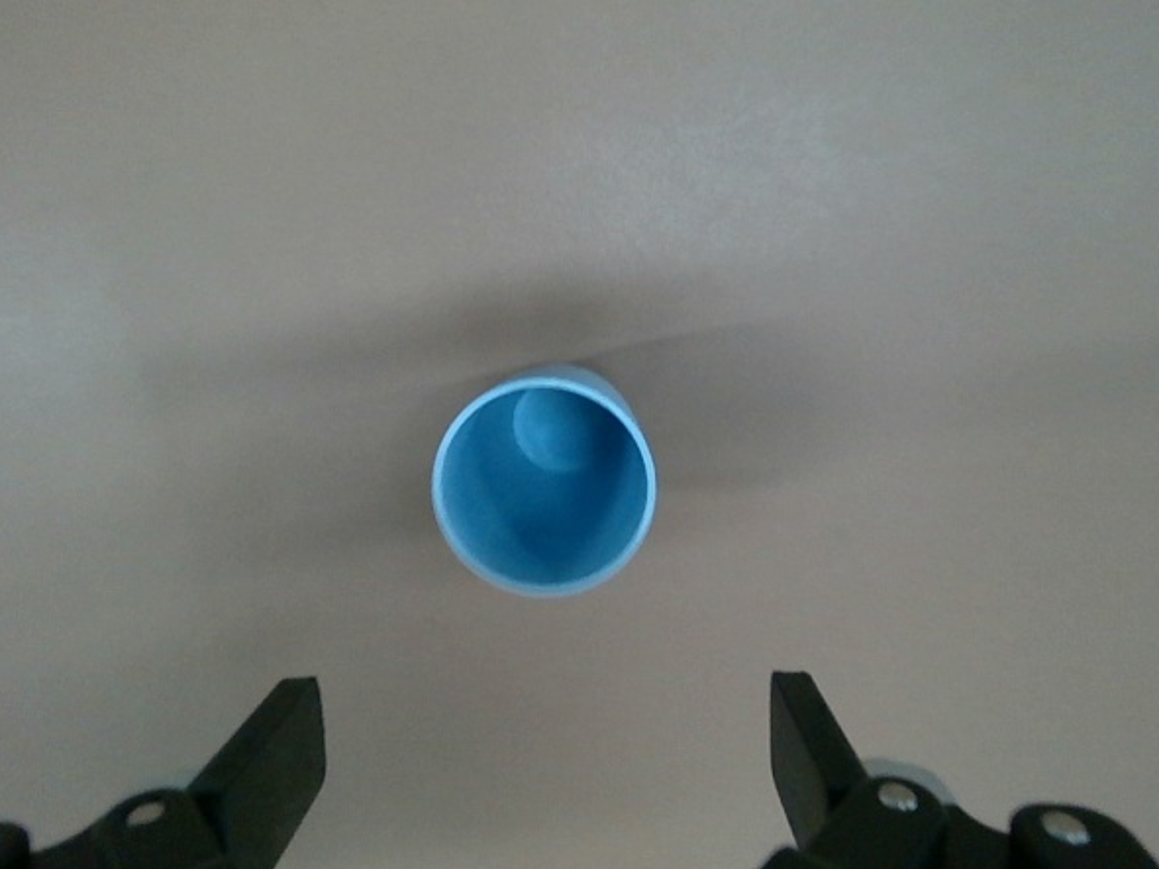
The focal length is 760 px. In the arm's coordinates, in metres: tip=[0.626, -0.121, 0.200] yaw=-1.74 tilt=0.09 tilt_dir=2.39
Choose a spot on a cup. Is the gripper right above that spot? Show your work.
Cup: at (544, 485)
Spot straight below the gripper: (590, 453)
Gap right in the image ≈ -0.021 m
Gap up in the image ≈ -0.013 m
Image right, in the arm's axes = (cos(yaw), sin(yaw)) = (cos(-1.74), sin(-1.74)) = (-0.168, -0.986)
Image up, in the arm's axes = (-sin(yaw), cos(yaw)) = (0.986, -0.168)
Move = gap right * image right + gap up * image up = -0.021 * (-0.168, -0.986) + (-0.013) * (0.986, -0.168) = (-0.009, 0.023) m
Target = tip + move = (0.626, -0.121) + (-0.009, 0.023) = (0.617, -0.098) m
Length of the move = sqrt((-0.009)^2 + 0.023^2) = 0.025 m
Lined up (within 0.02 m)? 0.025 >= 0.02, so no
